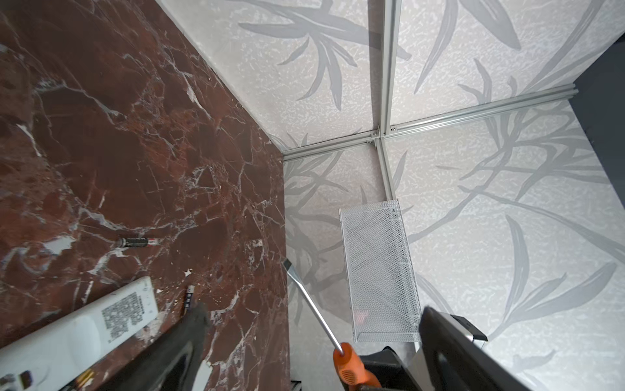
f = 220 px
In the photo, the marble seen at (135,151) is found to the left of the gripper.
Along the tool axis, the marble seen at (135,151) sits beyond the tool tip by two hundred twenty-two millimetres.
